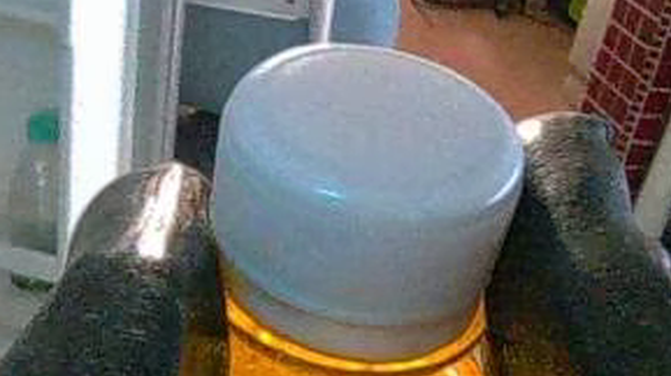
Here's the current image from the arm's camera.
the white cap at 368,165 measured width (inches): 1.0
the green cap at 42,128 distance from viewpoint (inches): 32.5
